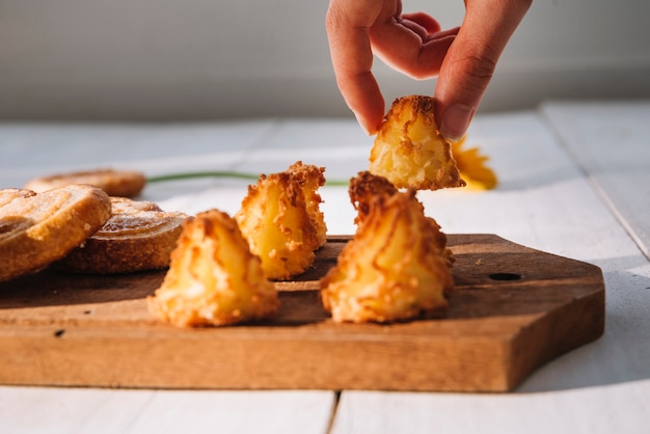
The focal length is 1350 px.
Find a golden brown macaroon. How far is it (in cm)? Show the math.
Position in the image: (389, 263)
Opposite edges: (367, 321), (414, 191)
Size in the image = √((414 − 367)² + (321 − 191)²) = 138 px
Real size ≈ 4.7 cm
Depth = focal length × real size ÷ size in the image = 1350 × 4.7 ÷ 138 = 46.0 cm
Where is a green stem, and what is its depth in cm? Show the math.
Position in the image: (225, 174)
Opposite edges: (151, 177), (348, 181)
Size in the image = √((348 − 151)² + (181 − 177)²) = 197 px
Real size ≈ 10.5 cm
Depth = focal length × real size ÷ size in the image = 1350 × 10.5 ÷ 197 = 72.0 cm
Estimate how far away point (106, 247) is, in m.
0.519
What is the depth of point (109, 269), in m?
0.521
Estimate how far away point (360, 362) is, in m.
0.448
